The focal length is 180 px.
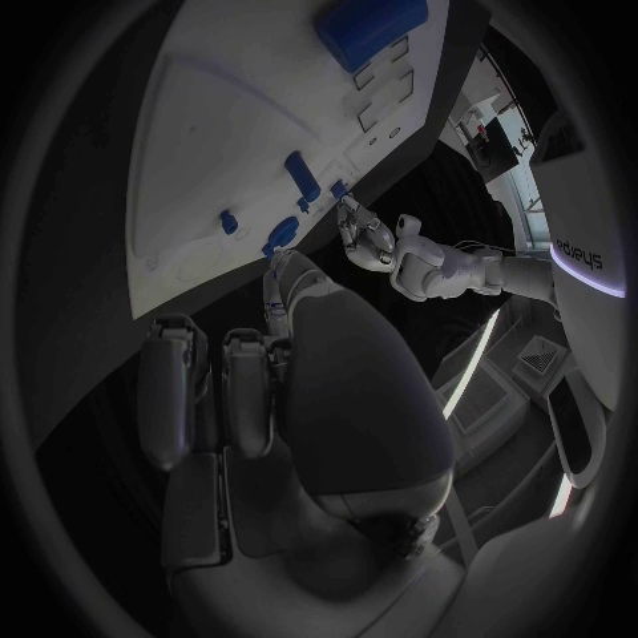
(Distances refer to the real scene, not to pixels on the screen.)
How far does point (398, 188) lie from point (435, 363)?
3.378ft

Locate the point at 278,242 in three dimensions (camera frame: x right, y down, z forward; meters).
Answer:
(-0.064, -0.107, 0.301)

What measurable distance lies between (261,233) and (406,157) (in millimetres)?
437

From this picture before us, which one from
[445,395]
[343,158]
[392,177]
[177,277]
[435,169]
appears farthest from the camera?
[445,395]

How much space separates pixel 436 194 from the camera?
1.005m

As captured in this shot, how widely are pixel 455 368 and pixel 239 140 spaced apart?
2789 millimetres

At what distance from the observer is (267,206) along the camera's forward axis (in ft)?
0.588

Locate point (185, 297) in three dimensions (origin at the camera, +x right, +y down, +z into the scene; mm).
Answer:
(-201, -26, 233)

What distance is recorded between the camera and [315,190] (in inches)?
5.44

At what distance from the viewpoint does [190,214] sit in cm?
10.3

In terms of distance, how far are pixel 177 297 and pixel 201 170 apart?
190 millimetres

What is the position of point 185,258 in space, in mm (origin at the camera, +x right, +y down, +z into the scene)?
(-141, -52, 159)

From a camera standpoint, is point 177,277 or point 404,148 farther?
point 404,148

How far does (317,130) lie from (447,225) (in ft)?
4.444

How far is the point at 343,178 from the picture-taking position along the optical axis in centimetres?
27.0

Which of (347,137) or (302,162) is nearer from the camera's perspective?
(302,162)

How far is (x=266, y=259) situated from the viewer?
1.310ft

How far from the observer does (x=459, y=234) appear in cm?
102.0

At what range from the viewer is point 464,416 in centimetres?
164.5

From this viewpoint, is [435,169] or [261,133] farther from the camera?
[435,169]

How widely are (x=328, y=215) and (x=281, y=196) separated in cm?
30.0

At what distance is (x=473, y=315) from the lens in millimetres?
1082

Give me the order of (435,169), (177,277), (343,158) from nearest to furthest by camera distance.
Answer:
(177,277) → (343,158) → (435,169)
